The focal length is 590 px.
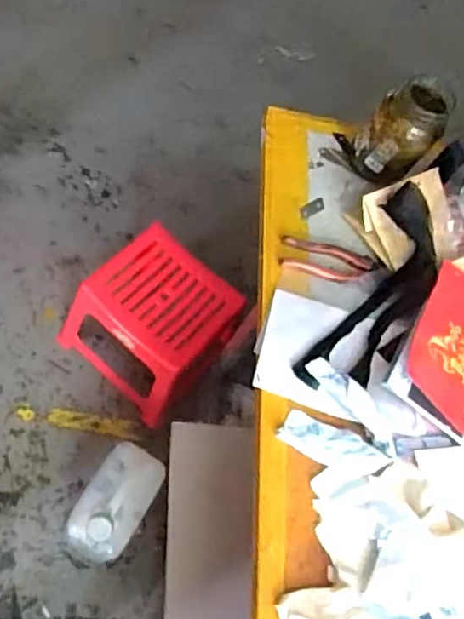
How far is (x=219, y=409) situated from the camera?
48.12 inches

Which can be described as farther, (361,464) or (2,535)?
(2,535)

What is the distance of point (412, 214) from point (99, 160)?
1.053m

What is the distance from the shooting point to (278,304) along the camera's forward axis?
72.5cm

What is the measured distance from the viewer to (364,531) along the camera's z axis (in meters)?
0.626

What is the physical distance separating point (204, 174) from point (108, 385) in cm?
67.0

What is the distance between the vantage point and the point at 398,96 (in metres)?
0.775

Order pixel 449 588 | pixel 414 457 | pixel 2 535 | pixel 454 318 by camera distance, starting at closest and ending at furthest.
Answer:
pixel 449 588
pixel 414 457
pixel 454 318
pixel 2 535

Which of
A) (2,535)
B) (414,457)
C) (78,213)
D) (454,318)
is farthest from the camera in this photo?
(78,213)

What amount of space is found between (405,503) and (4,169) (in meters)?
1.303

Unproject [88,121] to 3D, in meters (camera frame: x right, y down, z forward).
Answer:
(-0.400, -0.518, 1.610)

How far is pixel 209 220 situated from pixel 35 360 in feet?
1.982

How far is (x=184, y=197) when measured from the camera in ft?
5.295

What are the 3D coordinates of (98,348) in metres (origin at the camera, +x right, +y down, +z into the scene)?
(-0.321, 0.093, 1.376)

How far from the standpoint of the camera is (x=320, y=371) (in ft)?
2.242

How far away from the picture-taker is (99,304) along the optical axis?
3.828 feet

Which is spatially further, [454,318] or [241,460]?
[241,460]

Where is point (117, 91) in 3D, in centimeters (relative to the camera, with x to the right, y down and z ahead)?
(-32.2, -60.6, 164.2)

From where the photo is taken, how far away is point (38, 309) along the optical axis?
53.13 inches

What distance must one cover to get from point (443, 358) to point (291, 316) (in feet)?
0.573

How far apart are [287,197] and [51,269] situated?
805mm

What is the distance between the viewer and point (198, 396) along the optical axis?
1250 mm

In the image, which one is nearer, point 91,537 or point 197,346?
point 91,537
